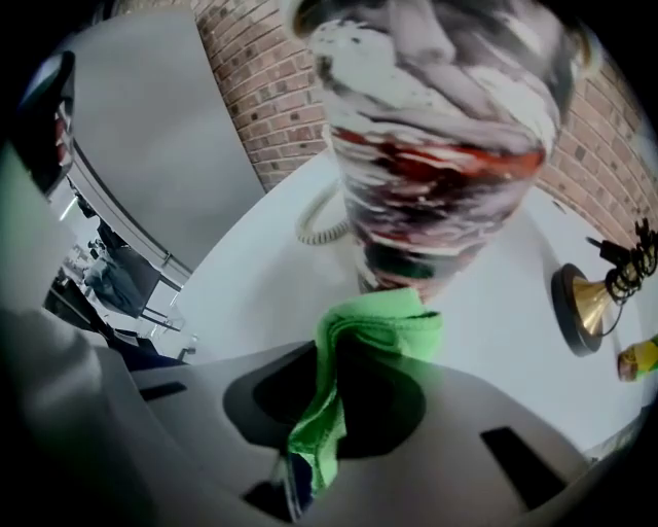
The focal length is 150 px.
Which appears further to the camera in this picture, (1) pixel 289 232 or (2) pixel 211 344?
(1) pixel 289 232

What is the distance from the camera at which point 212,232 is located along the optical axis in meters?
0.519

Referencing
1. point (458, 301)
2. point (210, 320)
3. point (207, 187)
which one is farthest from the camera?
point (207, 187)

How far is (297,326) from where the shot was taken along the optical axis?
5.53 inches

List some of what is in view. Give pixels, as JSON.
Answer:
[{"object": "folded green cloth", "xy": [373, 310]}]

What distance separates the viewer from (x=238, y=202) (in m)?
0.591

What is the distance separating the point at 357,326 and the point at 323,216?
0.171 metres

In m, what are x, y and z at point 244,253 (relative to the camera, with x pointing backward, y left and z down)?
(-0.211, 0.128, -0.015)

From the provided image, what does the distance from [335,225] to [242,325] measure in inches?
6.49

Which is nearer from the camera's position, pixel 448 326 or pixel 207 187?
pixel 448 326

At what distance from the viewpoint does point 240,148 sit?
1.663ft

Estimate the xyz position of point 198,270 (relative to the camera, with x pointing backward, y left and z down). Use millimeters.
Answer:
(-211, 218, 11)

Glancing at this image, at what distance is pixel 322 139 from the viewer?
0.462 metres

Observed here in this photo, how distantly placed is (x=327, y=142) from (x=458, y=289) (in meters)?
0.389

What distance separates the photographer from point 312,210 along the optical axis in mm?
232

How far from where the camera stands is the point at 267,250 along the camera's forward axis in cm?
20.5

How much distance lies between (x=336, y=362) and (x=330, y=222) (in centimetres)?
17.2

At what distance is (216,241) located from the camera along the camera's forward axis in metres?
0.546
